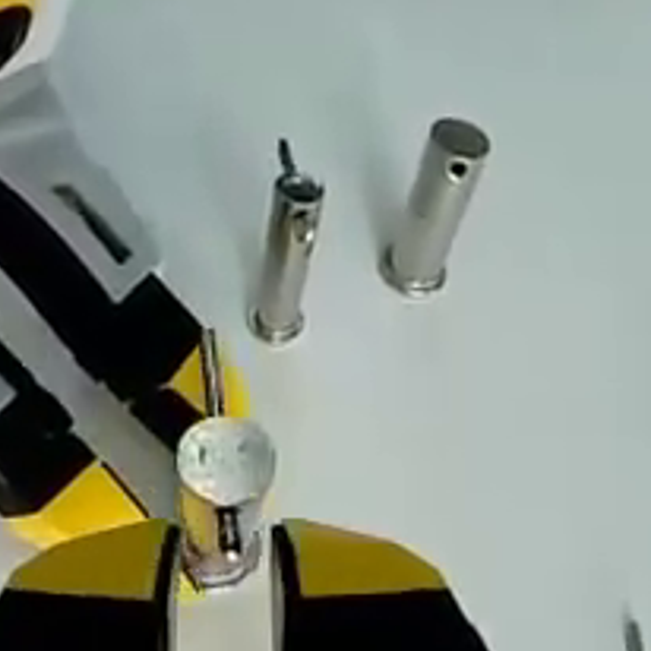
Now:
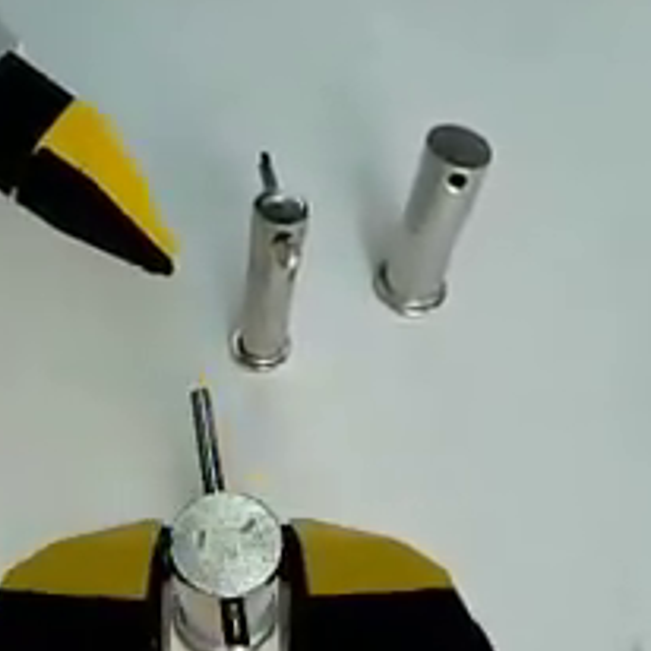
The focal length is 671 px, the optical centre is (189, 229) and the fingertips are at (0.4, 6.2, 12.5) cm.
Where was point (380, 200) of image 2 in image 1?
[387, 186]
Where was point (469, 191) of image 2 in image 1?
[468, 180]
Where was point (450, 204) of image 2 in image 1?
[451, 192]
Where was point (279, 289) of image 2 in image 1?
[296, 263]
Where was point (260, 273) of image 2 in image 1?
[279, 249]
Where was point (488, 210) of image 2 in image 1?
[485, 200]
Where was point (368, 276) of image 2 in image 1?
[374, 258]
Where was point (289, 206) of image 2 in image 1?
[306, 187]
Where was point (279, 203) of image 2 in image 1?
[298, 184]
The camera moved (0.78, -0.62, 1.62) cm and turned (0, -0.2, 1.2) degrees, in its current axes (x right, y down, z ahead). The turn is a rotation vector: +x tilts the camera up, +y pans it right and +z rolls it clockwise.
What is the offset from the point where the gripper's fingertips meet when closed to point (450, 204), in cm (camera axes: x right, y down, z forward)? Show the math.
In image 1: (451, 192)
Lens distortion: large, but it mostly cancels out here
With the camera's turn undone = (451, 192) rotated by (0, 0.2, -1.2) degrees = (453, 186)
Parallax in y = 186 - 204 = -18 px
Pixels from centre = 186 - 229 = -43 px
Depth = (focal length · move down - pixels from centre · move ahead) / parallax = (671 · (-0.62) - (-43) · 1.62) / (-18) = (-416.02 - (-69.66)) / (-18) = -346.36 / (-18) = 19.2 cm
Right of the camera ≈ 7.9 cm
Down from the camera ≈ -0.7 cm
From the fingertips = (right, down, depth) - fingertips = (7.9, -0.7, 19.2) - (0.4, 6.2, 12.5) = (7.5, -6.9, 6.7) cm
Would the fingertips close on that exact spot? no
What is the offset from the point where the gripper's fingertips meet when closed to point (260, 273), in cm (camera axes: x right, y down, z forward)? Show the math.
In image 1: (279, 249)
Lens distortion: small
With the camera's turn undone = (279, 249) rotated by (0, 0.2, -1.2) degrees = (282, 247)
Parallax in y = 247 - 273 = -26 px
Pixels from centre = 247 - 229 = 18 px
Depth = (focal length · move down - pixels from centre · move ahead) / parallax = (671 · (-0.62) - 18 · 1.62) / (-26) = (-416.02 - 29.16) / (-26) = -445.18 / (-26) = 17.1 cm
Right of the camera = (x - centre x) · depth / focal length = (260 - 189) · 17.1 / 671 = 1.8 cm
Down from the camera = (y - centre y) · depth / focal length = (273 - 229) · 17.1 / 671 = 1.1 cm
From the fingertips = (right, down, depth) - fingertips = (1.8, 1.1, 17.1) - (0.4, 6.2, 12.5) = (1.4, -5.1, 4.6) cm
Would the fingertips close on that exact spot? no
